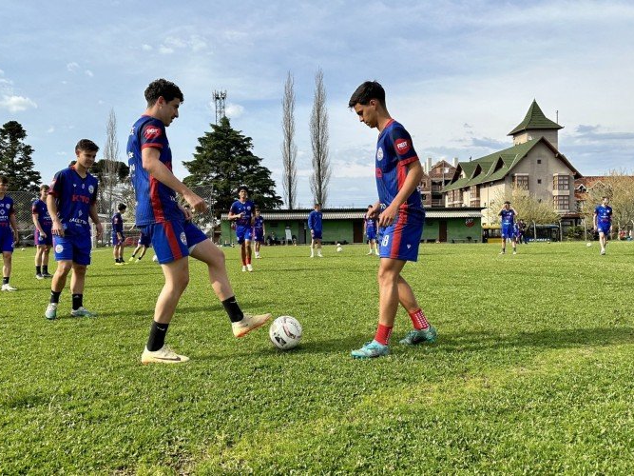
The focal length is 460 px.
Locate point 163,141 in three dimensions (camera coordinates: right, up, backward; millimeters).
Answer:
(-1341, 844, -3973)

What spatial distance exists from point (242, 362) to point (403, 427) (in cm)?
169

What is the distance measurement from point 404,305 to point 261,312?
2384 mm

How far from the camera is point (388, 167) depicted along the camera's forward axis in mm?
4283

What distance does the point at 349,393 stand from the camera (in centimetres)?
311

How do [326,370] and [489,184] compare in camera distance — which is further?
[489,184]

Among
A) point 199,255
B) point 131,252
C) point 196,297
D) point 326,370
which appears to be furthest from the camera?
point 131,252

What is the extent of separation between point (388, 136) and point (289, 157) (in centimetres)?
5676

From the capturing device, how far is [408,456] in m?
2.28

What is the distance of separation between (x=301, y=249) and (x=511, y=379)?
29.1 metres

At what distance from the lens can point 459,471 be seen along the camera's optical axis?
84.5 inches

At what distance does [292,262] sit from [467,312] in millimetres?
11536

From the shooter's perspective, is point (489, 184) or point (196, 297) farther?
point (489, 184)

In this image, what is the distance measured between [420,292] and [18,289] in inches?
308

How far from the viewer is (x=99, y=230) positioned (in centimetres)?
689

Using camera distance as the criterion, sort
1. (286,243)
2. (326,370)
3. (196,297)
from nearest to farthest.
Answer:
(326,370) → (196,297) → (286,243)

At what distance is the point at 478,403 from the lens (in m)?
2.90

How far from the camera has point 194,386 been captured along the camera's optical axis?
3.27 m

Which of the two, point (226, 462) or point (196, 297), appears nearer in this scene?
point (226, 462)

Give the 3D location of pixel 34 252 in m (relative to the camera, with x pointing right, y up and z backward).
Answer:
(-17.47, -0.91, -27.67)

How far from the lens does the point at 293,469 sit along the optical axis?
2.17 metres

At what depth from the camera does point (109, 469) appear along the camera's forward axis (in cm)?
216

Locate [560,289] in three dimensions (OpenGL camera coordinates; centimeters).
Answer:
(415, -89, -813)
